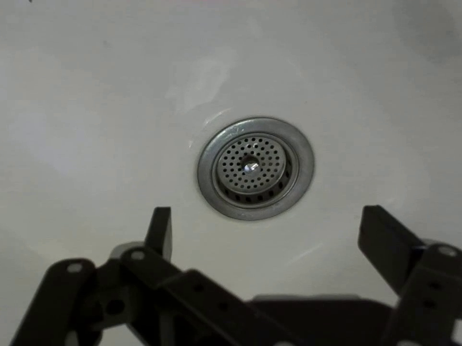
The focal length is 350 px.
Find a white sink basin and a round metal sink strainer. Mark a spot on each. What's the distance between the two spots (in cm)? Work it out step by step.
White sink basin: pixel (66, 99), depth ~ 29.5 cm
Round metal sink strainer: pixel (256, 164), depth ~ 34.0 cm
Difference in the image plane ~ 17.4 cm
Depth difference = 34.0 - 29.5 = 4.5 cm
Distance = sqrt(difference in the image plane**2 + depth difference**2) = sqrt(17.4**2 + 4.5**2) = 18.0 cm
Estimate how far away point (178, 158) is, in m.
0.33
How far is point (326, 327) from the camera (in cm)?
8.6
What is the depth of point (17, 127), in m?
0.30
